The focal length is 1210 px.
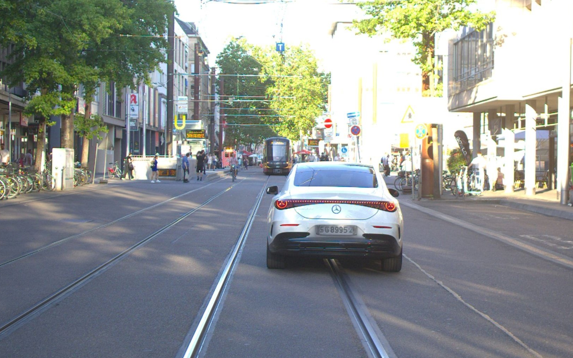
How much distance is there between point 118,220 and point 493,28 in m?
21.9

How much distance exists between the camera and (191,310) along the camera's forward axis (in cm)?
1196

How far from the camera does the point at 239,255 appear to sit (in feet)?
62.3

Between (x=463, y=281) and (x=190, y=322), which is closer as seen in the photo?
(x=190, y=322)

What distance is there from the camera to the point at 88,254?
1831 centimetres

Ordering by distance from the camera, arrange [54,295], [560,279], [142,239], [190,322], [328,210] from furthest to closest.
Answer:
[142,239], [560,279], [328,210], [54,295], [190,322]

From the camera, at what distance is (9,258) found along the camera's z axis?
1762cm

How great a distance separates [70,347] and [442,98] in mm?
36537

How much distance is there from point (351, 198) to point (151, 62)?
4151cm

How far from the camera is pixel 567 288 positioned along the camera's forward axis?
1513 cm

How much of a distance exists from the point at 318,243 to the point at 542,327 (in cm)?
419

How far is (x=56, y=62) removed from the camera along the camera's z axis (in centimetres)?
4405

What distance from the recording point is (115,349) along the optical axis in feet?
31.1

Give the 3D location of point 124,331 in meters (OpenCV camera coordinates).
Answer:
(-1.41, 1.31, 10.46)

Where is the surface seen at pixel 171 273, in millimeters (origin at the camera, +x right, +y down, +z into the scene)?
(-1491, 1216, 15604)

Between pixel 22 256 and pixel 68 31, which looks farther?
pixel 68 31

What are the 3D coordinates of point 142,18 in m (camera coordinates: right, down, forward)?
(-6.53, -7.24, 54.77)

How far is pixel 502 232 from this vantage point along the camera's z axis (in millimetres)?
26694

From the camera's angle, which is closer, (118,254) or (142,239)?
(118,254)

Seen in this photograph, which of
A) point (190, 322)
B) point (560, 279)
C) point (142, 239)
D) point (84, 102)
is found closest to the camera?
point (190, 322)

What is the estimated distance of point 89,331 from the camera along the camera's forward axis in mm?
10443

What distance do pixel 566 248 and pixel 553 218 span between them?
10532 mm

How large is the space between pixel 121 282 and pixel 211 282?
3.57ft
